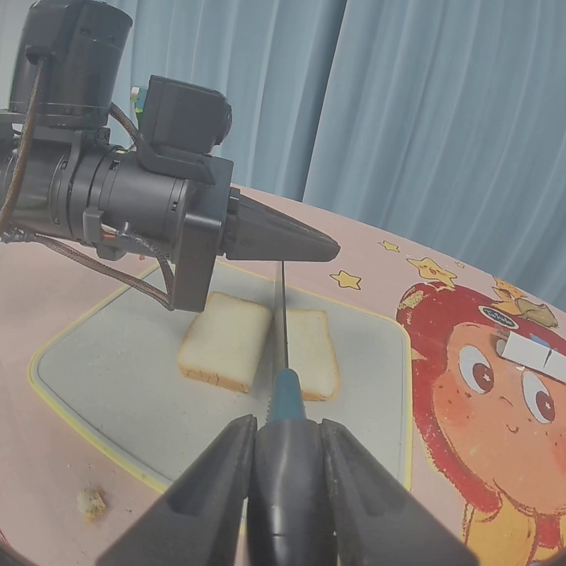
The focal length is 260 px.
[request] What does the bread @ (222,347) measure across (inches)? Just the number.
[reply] 2.2
